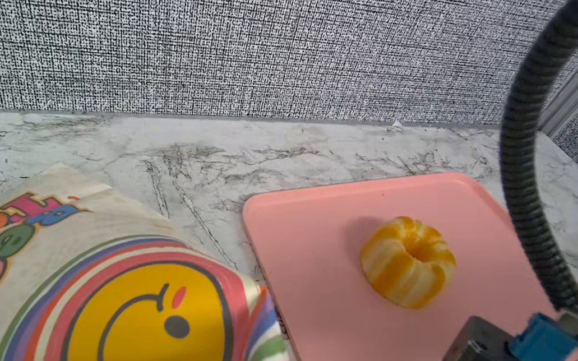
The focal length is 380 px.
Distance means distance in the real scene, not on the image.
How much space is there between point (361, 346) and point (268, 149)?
0.884 ft

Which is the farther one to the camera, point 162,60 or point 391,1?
point 391,1

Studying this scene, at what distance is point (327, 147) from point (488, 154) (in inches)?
12.00

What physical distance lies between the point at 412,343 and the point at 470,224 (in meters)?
0.217

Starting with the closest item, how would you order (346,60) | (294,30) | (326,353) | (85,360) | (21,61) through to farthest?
(85,360), (326,353), (21,61), (294,30), (346,60)

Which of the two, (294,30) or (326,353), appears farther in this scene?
(294,30)

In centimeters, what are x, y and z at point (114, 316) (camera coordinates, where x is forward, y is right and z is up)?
(12.5, -6.3, -4.6)

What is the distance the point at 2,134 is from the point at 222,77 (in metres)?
0.294

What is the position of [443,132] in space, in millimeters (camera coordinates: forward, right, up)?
(705, 261, 75)

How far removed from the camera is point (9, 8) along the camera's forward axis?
1.310 ft

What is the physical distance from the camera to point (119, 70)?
1.596 feet

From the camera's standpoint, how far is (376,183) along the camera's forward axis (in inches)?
20.72

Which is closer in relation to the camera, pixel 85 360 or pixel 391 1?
pixel 85 360

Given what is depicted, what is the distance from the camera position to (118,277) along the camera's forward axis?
0.136 metres

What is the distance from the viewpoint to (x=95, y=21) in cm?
44.2

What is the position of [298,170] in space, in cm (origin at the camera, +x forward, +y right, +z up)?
(51.7, 1.0, 1.1)

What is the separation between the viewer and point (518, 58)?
0.734 metres

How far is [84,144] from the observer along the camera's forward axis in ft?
1.411

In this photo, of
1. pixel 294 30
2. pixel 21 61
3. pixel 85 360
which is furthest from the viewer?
pixel 294 30

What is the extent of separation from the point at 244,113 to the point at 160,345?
0.503 m

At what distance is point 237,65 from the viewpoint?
1.797ft

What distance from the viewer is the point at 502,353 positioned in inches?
5.56

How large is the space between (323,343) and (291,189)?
0.193 m
